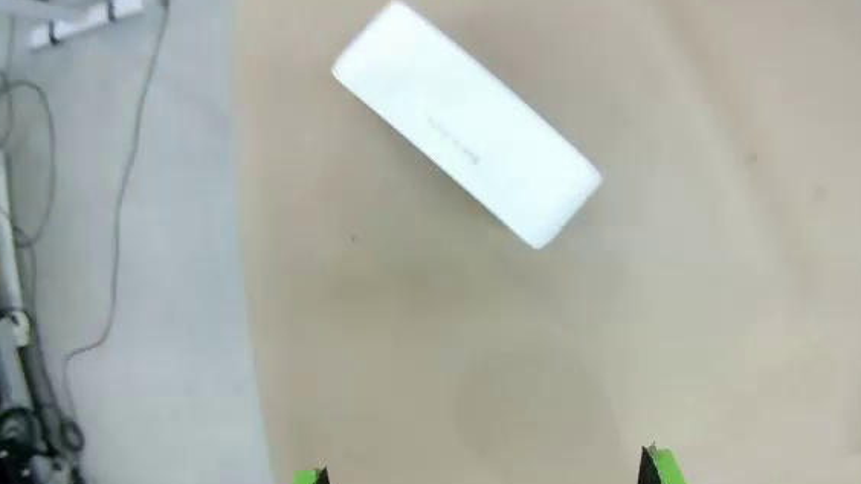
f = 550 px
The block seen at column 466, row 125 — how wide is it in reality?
4.8 centimeters
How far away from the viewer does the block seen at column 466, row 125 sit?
24.1 centimeters
